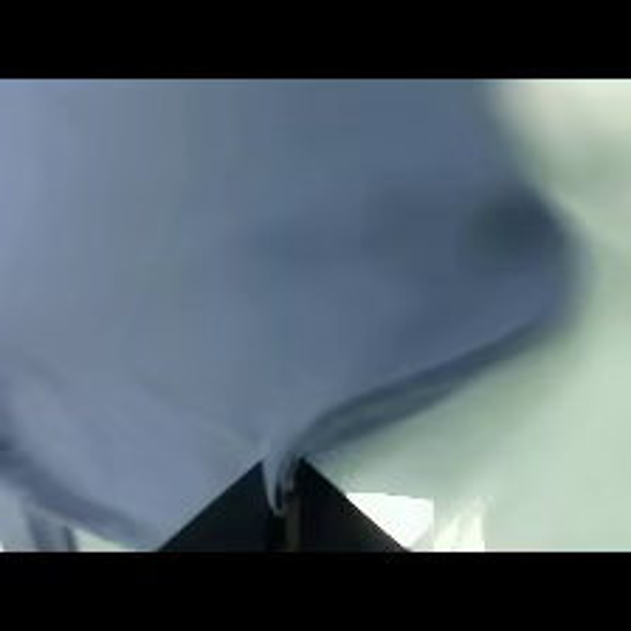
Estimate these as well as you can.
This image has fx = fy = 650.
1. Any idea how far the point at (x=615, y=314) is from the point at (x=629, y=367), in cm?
1.6
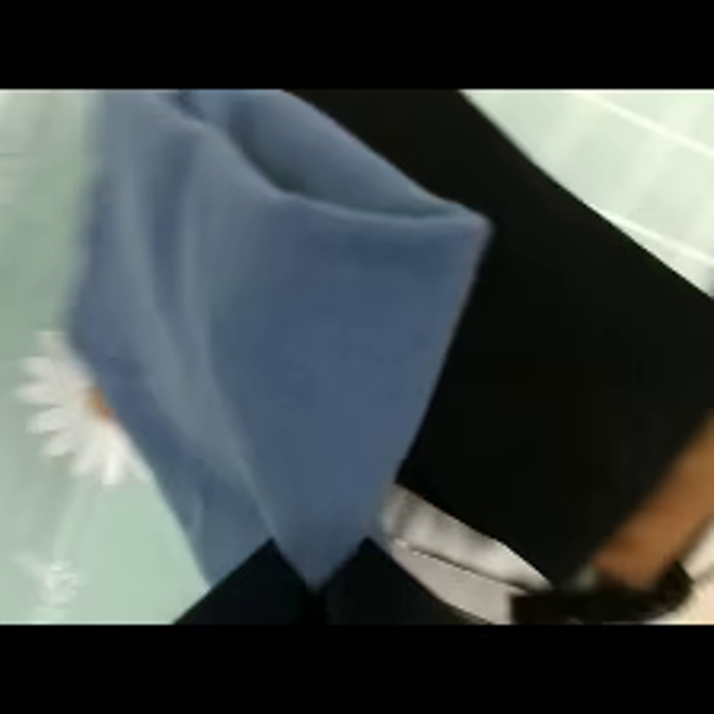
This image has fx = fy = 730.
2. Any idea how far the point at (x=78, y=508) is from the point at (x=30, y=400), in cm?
8.2
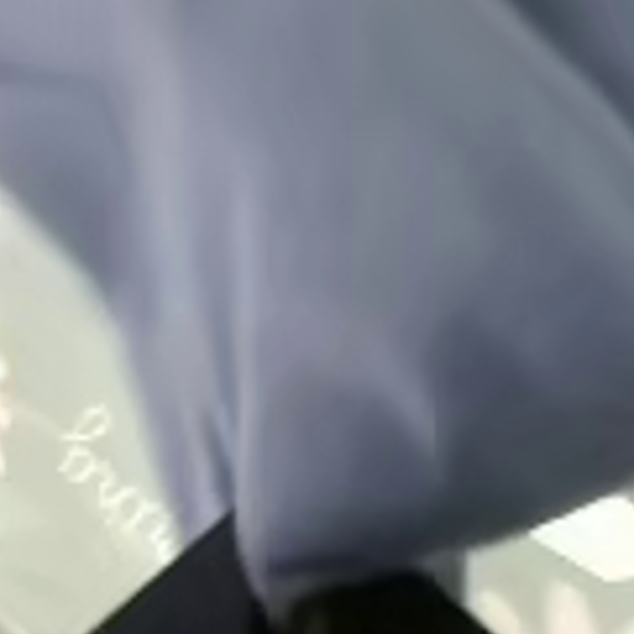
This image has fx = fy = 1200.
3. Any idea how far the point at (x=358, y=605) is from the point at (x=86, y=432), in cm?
28.1
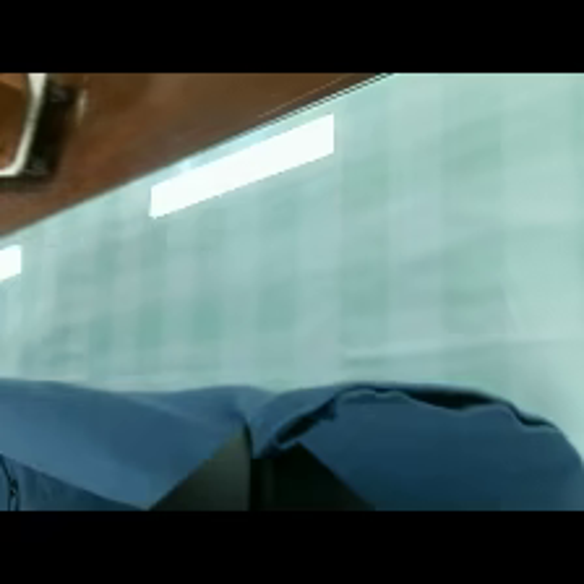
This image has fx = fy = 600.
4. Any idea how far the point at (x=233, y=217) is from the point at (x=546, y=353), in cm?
28.3
